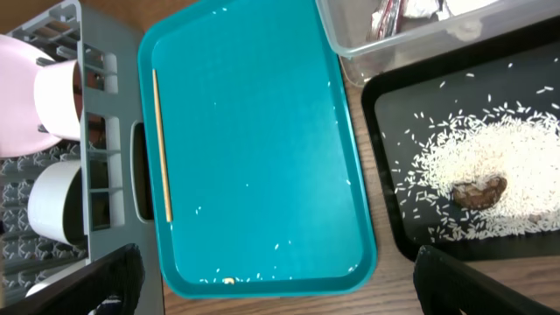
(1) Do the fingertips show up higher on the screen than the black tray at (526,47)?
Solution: No.
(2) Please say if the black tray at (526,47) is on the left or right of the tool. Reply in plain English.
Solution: For the black tray, it's right.
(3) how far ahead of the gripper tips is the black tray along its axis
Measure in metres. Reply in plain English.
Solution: It's 0.209 m.
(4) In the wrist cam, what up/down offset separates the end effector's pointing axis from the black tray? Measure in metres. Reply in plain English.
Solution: Offset is 0.054 m up.
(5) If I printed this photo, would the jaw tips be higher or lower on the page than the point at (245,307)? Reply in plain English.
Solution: The jaw tips are higher in the photo.
